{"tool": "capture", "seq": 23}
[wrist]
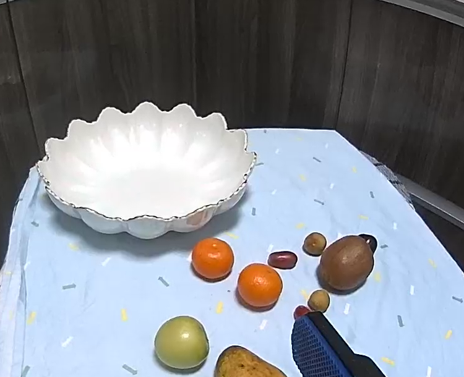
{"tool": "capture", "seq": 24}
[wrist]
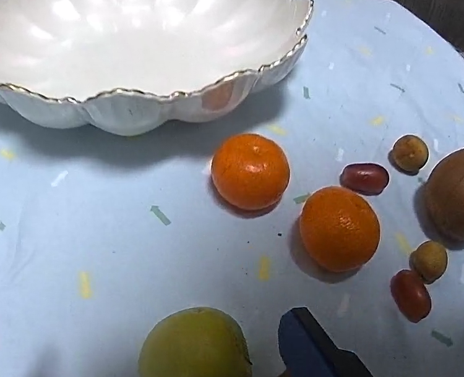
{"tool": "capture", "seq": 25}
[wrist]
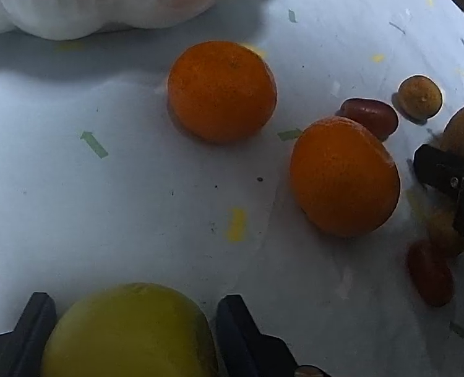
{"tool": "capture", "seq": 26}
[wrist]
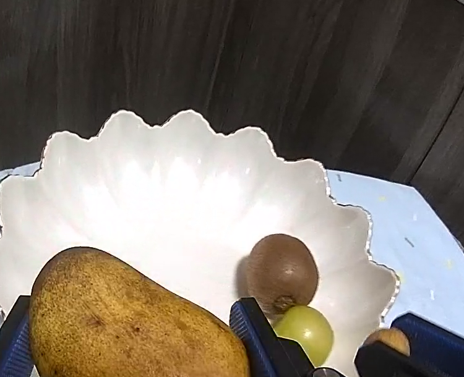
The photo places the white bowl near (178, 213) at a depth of 0.328 meters.
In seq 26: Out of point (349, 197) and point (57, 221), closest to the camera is point (57, 221).
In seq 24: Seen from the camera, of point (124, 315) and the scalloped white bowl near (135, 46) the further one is the scalloped white bowl near (135, 46).
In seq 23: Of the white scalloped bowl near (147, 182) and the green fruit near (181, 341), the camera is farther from the white scalloped bowl.
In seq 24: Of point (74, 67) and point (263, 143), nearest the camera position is point (263, 143).
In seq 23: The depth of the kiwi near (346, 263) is 0.387 meters.
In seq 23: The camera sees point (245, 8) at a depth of 0.748 meters.
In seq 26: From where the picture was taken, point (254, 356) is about 0.095 meters away.
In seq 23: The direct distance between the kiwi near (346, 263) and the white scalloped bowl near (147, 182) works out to 0.300 meters.
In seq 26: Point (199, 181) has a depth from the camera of 0.341 meters.
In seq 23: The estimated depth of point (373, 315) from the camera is 0.378 meters.
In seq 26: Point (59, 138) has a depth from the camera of 0.259 meters.
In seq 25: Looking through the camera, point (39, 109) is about 0.152 meters away.
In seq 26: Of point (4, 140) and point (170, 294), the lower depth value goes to point (170, 294).
